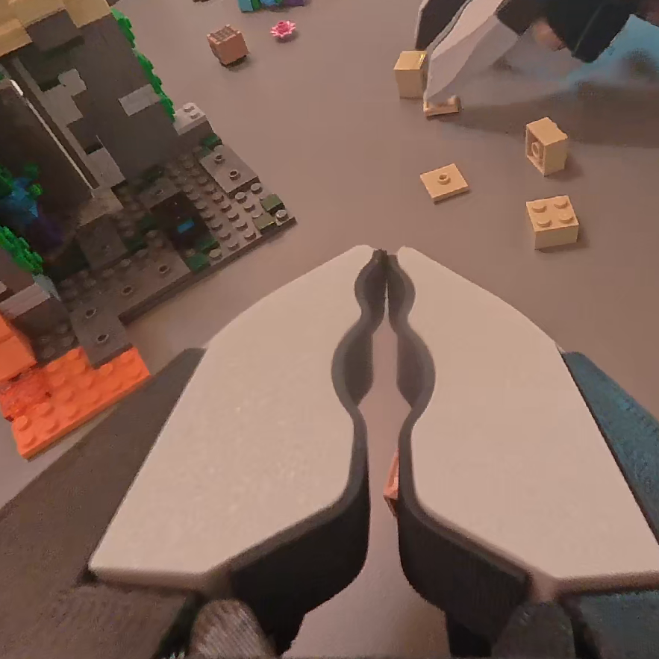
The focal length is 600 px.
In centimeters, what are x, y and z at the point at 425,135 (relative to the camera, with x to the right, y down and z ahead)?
(4.7, -9.1, 27.2)

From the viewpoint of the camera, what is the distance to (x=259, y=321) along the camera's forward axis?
0.102m

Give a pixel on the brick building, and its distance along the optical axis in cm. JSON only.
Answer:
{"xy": [24, 139], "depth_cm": 25.9}

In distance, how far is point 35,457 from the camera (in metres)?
0.222

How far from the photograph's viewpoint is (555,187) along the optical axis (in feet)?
0.764

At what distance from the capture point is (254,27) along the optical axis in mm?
373

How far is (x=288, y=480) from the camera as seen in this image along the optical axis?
7.5 centimetres

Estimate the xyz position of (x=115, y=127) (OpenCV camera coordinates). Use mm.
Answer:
(-93, -92, 277)

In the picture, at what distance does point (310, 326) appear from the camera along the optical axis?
0.100m

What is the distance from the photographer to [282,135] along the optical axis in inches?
11.75

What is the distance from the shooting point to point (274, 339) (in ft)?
0.321
